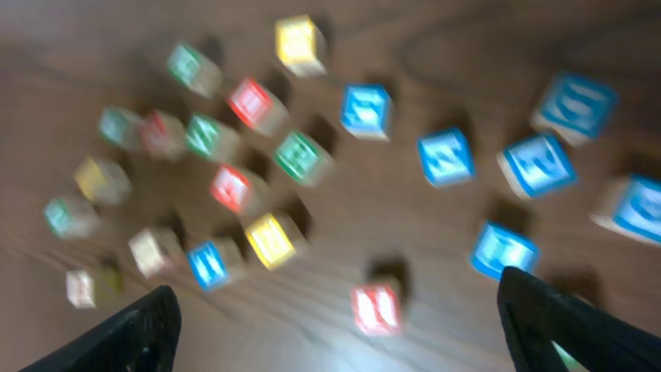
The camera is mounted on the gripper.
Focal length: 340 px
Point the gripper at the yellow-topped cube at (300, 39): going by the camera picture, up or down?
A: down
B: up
B: up
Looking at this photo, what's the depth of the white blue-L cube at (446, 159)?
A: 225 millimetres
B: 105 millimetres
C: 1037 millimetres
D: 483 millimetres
A: 225 millimetres
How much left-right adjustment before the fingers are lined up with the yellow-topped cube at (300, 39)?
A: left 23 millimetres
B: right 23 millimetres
A: left 23 millimetres
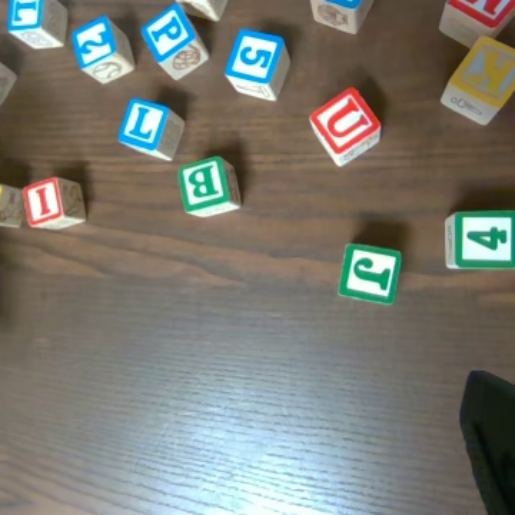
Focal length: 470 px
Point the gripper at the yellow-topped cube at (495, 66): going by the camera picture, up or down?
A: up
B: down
A: up
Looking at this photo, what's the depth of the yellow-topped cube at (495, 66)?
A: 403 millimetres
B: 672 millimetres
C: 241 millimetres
C: 241 millimetres
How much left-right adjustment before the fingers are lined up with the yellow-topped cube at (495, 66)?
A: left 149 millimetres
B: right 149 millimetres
B: right 149 millimetres
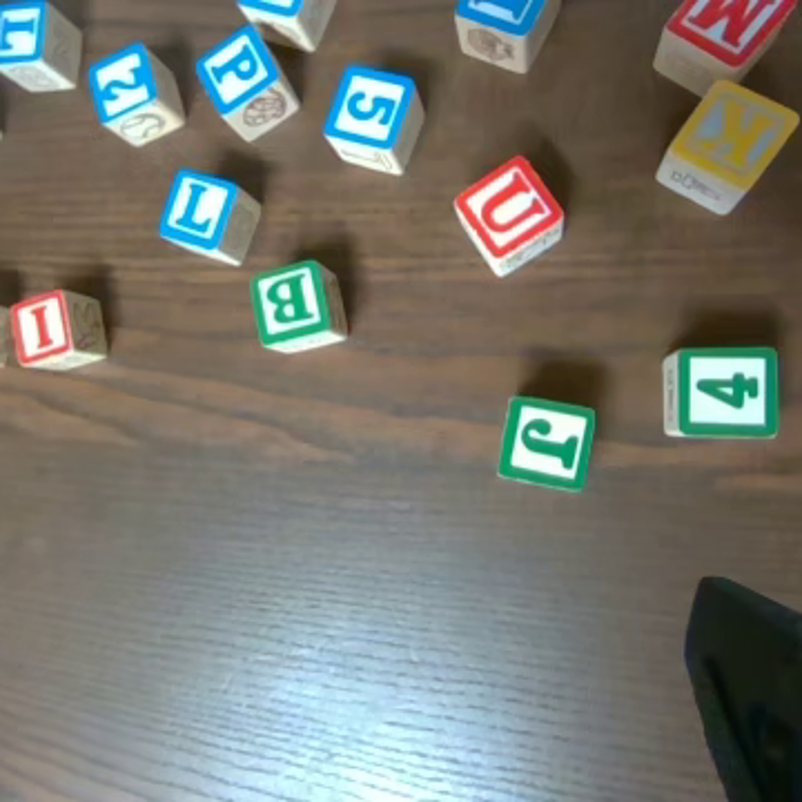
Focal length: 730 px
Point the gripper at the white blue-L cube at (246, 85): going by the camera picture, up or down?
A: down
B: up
B: up
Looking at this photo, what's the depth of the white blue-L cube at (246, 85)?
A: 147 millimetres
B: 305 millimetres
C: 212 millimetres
B: 305 millimetres
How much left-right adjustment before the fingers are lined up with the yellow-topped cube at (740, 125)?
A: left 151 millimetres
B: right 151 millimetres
B: right 151 millimetres
